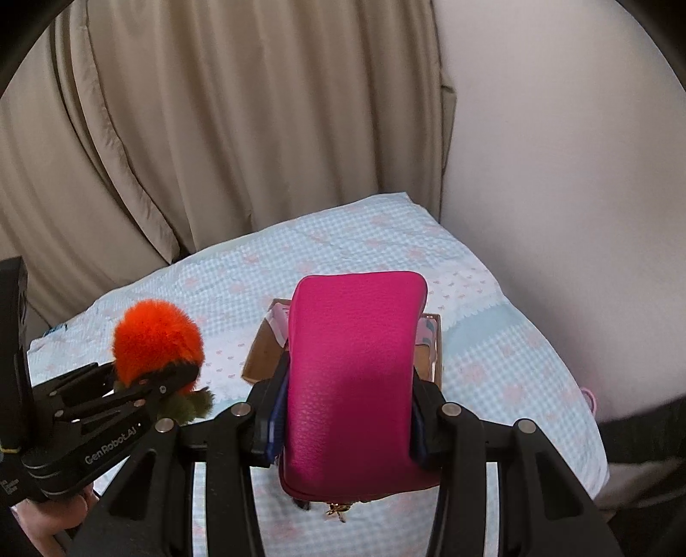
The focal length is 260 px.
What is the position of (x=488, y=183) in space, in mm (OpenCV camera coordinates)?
(433, -330, 660)

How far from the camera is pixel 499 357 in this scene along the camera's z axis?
44.6 cm

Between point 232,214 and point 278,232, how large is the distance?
25.1cm

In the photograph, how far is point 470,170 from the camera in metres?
0.716

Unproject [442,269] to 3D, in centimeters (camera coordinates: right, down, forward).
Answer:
(24.6, -5.7, 62.6)

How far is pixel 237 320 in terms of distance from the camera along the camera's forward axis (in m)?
0.605

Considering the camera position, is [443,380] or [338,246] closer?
[443,380]

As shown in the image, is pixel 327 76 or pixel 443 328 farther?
pixel 327 76

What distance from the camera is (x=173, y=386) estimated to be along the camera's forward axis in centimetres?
12.0

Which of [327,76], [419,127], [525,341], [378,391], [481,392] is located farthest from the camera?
[419,127]

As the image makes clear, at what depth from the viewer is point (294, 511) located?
12.22 inches

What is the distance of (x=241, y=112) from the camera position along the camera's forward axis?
0.602 m

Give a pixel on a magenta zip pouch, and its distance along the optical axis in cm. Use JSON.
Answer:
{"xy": [354, 377], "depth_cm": 8.5}

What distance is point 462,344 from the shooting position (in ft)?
1.573

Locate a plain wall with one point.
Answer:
[558, 150]

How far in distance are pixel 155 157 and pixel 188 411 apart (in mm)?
893

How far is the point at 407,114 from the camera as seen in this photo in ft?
2.437

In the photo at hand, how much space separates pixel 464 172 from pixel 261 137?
666 millimetres

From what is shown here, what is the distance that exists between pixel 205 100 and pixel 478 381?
101.0 centimetres
